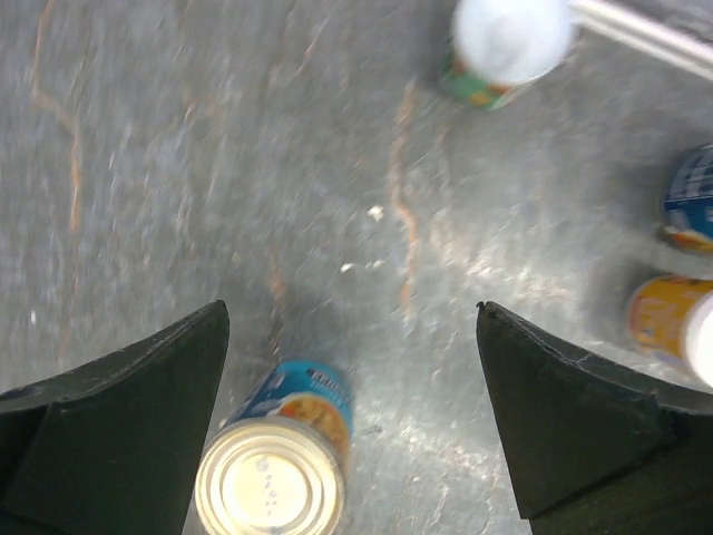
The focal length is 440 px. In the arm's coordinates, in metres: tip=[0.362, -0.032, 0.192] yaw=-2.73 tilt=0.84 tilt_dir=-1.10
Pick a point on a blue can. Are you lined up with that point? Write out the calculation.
Blue can: at (689, 190)
Spot straight below the gripper: (370, 279)
Error right in the image ≈ 0.216 m
Error up in the image ≈ 0.062 m
Image right, in the arm's axes = (cos(yaw), sin(yaw)) = (cos(-2.73), sin(-2.73)) = (-0.916, -0.400)
Image up, in the arm's axes = (-sin(yaw), cos(yaw)) = (0.400, -0.916)
Move = error right × image right + error up × image up = 0.216 × (-0.916, -0.400) + 0.062 × (0.400, -0.916) = (-0.173, -0.143) m
New position = tip + move = (0.362, -0.032) + (-0.173, -0.143) = (0.189, -0.175) m
Distance to move = √((-0.173)² + (-0.143)²) = 0.224 m
Lined up (within 0.02 m)? 0.224 ≥ 0.02, so no
